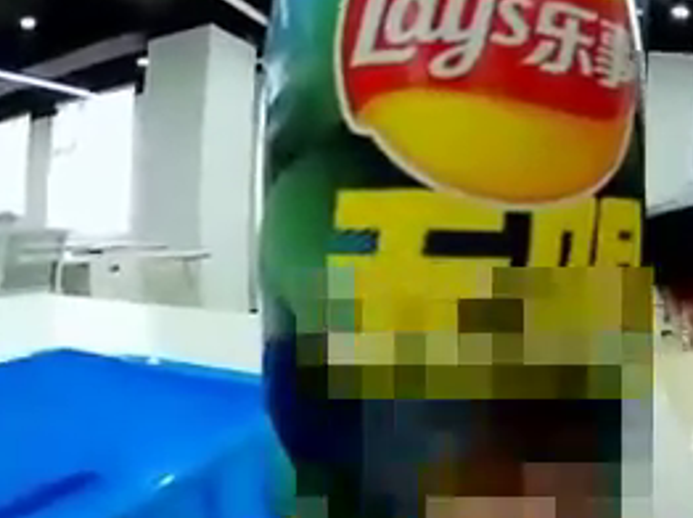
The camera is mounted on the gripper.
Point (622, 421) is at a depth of 2.5 in.
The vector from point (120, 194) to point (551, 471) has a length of 213.7 in.
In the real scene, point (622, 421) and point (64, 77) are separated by 245.6 in, point to point.
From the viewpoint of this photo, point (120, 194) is 196.3 in away.
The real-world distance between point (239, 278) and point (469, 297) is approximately 184.5 in.
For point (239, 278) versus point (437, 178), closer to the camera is point (437, 178).
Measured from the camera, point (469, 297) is 2.5 in away.
